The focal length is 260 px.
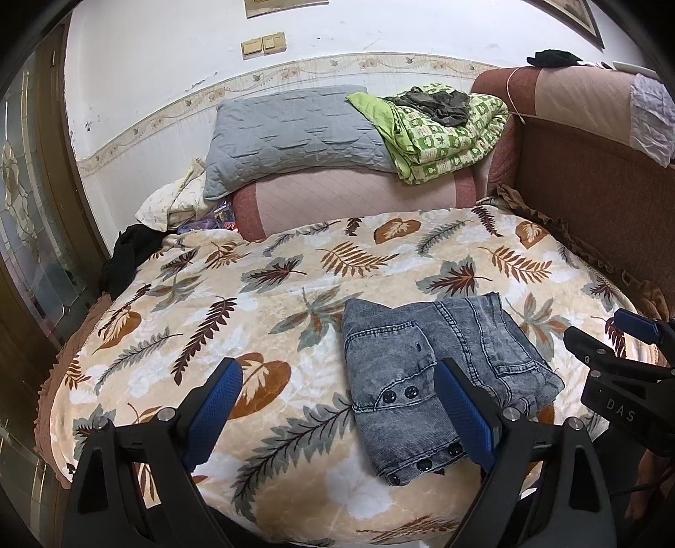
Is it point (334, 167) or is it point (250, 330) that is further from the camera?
point (334, 167)

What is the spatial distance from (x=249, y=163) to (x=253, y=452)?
72.9cm

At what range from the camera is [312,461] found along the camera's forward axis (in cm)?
23.8

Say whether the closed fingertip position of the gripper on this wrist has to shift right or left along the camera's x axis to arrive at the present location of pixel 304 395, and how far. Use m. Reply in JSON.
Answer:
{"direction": "left", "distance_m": 0.041}

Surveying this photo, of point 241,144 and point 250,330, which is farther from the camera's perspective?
point 241,144

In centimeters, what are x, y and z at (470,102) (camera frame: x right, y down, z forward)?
(42.0, -58.9, 57.3)

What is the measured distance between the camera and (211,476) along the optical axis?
0.222 m

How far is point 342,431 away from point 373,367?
0.082 m

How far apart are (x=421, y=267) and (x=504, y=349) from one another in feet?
0.849

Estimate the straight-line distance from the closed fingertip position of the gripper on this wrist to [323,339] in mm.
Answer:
265

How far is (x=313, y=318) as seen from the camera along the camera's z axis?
43.6 cm

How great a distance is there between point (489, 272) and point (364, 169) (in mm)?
472

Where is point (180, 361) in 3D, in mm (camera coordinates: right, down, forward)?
(-267, 123, 374)

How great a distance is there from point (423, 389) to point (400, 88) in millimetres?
1057

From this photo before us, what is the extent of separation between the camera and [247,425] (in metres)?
0.277

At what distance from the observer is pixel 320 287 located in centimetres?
50.2

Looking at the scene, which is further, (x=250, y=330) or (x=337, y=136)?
(x=337, y=136)

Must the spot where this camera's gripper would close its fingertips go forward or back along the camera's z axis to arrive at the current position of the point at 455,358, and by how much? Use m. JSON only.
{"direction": "forward", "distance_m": 0.131}

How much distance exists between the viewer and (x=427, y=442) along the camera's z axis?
0.193 metres

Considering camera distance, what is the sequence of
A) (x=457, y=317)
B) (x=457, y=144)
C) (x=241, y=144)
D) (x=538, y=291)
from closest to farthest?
(x=457, y=317), (x=538, y=291), (x=457, y=144), (x=241, y=144)

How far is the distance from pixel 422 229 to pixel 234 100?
32.06 inches

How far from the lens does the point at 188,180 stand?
753 millimetres

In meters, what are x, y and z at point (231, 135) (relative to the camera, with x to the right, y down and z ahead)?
(-0.339, -0.501, 0.680)

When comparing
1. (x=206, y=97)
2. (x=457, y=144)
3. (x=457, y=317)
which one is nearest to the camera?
(x=457, y=317)

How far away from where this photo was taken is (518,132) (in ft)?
1.975

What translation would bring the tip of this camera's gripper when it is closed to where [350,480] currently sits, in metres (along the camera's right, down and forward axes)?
(0.015, 0.165, 0.087)

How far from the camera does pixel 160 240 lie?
76.3cm
